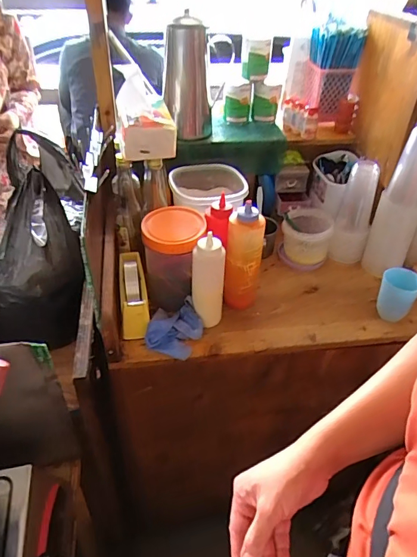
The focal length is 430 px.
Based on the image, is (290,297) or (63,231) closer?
(63,231)

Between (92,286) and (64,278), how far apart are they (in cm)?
13.8

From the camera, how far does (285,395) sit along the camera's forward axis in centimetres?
94.3

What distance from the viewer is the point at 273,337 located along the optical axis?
0.87 m

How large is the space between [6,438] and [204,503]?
0.66 metres

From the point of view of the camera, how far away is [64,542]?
2.155ft

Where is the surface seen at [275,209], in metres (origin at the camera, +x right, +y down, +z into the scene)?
(0.176, -0.181, 1.139)

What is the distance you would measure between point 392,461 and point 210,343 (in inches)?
17.58

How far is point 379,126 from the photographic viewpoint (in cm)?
104.8

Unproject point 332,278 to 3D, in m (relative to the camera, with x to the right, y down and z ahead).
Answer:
(0.296, -0.001, 1.034)

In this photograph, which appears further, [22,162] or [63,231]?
[22,162]

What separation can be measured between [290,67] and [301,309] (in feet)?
2.20

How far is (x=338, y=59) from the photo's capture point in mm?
1082

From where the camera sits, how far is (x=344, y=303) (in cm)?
96.8

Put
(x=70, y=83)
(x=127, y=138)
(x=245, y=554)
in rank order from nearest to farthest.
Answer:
(x=245, y=554) → (x=127, y=138) → (x=70, y=83)

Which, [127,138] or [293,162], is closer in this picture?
[127,138]

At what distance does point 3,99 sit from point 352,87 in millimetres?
984

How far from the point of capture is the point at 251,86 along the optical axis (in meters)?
1.15

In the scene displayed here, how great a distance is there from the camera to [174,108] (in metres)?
1.07

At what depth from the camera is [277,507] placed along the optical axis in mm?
427

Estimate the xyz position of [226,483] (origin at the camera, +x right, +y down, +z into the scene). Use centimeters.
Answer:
(4.7, 53.0, 112.1)

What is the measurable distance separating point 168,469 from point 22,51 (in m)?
1.25

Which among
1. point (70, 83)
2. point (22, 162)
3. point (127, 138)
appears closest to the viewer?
point (127, 138)
